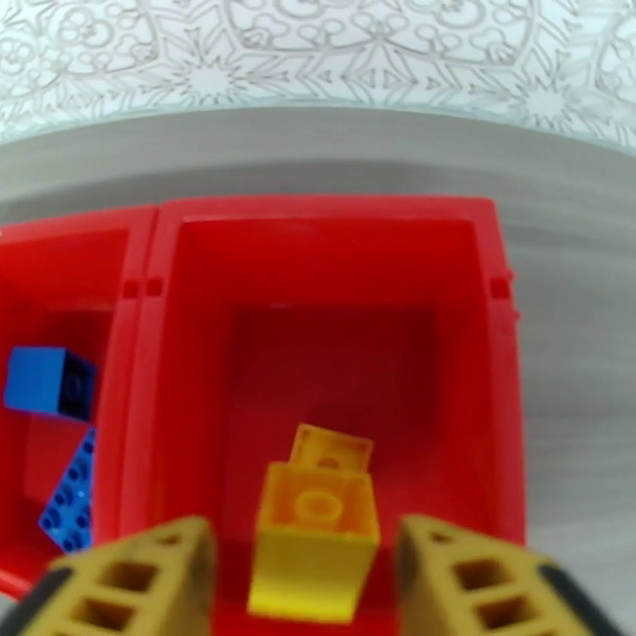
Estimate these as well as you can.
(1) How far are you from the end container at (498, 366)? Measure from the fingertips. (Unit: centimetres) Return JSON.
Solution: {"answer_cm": 7.0}
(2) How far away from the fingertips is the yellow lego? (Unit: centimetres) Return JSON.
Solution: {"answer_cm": 0.3}
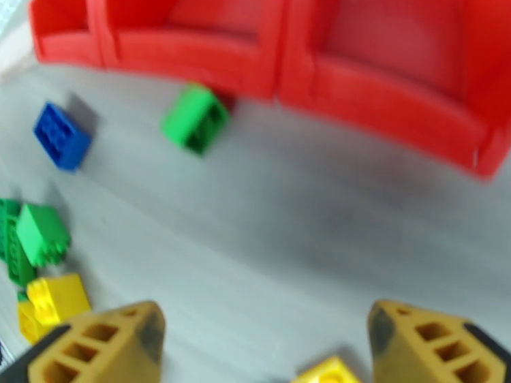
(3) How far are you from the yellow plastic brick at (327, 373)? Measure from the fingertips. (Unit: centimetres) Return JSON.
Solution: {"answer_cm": 7.8}
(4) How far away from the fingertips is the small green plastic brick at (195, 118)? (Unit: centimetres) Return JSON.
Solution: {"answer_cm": 10.0}
